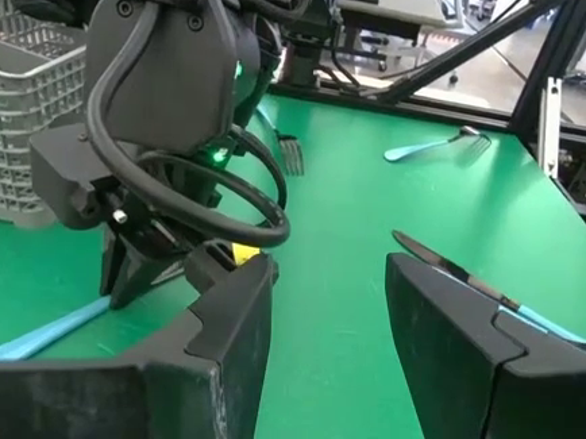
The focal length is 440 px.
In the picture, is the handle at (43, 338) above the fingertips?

no

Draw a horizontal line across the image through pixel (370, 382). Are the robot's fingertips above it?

yes

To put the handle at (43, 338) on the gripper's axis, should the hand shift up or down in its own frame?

down

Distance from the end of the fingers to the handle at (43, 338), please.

254 millimetres

